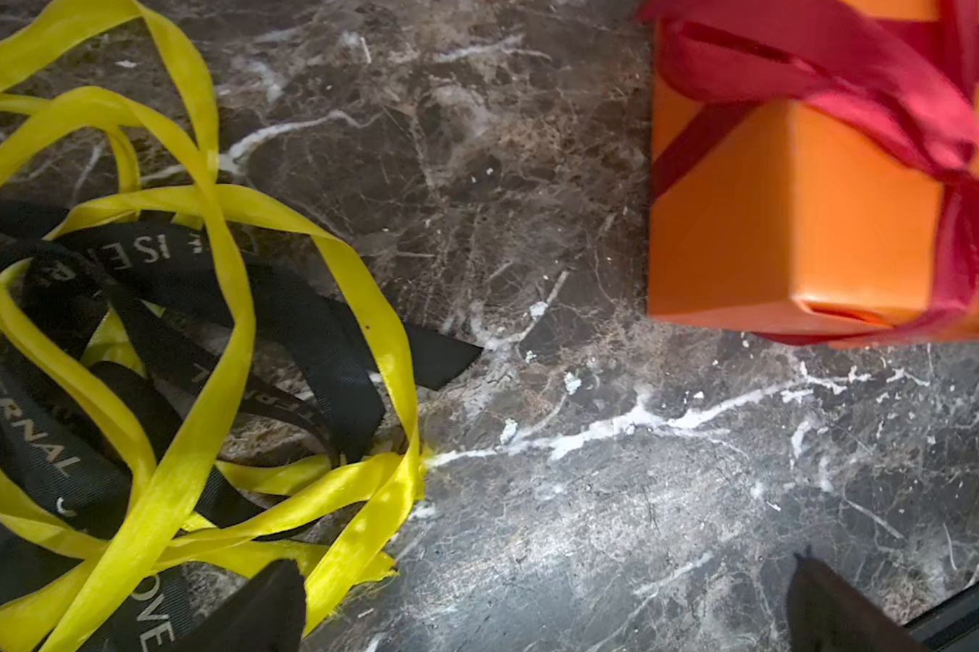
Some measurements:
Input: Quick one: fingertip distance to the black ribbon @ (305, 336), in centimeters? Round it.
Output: Around 17 centimeters
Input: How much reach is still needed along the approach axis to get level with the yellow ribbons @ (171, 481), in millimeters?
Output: Around 70 millimeters
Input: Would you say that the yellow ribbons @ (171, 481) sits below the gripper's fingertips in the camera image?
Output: No
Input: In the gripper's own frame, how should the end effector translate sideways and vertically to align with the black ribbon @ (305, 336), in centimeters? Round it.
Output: 11 centimeters to the left and 2 centimeters down
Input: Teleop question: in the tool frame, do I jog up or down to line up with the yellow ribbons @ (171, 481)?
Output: Down
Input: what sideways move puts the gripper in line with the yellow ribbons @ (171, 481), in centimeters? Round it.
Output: 14 centimeters to the left
